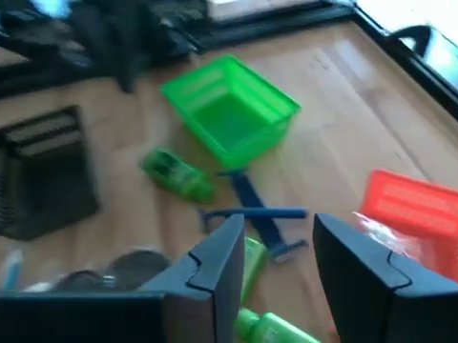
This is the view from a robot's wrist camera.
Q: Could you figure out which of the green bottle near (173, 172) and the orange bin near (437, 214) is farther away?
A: The green bottle is further away.
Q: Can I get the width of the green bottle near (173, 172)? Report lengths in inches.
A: I'd estimate 1.4 inches.
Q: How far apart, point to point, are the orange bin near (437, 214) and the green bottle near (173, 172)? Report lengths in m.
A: Roughly 0.281 metres in a straight line.
